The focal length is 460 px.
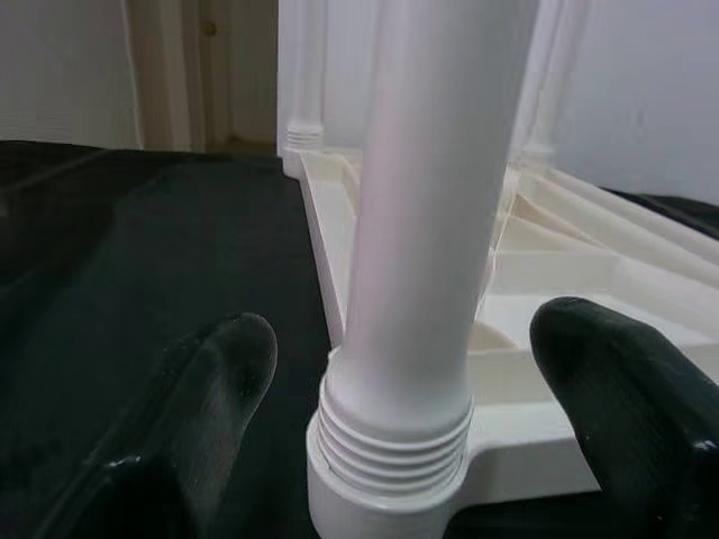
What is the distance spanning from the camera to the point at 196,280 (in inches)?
10.94

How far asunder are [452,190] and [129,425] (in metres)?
0.07

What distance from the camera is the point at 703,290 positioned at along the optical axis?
308 millimetres

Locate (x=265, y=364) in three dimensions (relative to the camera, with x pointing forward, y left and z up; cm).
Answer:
(9.7, 2.1, -2.0)

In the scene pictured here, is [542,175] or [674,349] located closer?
[674,349]

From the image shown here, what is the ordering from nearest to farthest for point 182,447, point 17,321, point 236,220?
1. point 182,447
2. point 17,321
3. point 236,220

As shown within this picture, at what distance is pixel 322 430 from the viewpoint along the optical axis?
115mm

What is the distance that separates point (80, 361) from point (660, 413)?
21.1cm

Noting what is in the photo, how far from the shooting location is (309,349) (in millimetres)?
222

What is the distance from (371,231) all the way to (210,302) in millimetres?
183

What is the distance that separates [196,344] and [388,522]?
2.61 inches

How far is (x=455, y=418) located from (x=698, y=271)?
310 millimetres

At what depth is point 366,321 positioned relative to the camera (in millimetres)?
105

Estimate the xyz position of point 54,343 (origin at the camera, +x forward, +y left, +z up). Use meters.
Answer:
(0.204, 0.139, -0.032)

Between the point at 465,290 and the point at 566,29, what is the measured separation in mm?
547

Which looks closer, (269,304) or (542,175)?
(269,304)

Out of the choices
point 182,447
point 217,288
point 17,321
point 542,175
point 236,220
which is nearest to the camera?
point 182,447

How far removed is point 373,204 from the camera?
0.10m

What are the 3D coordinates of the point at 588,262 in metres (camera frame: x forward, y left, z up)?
(0.318, -0.157, 0.007)

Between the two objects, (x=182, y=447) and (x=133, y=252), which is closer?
(x=182, y=447)

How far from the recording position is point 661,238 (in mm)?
363

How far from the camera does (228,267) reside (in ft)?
0.98

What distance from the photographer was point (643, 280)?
1.059 ft
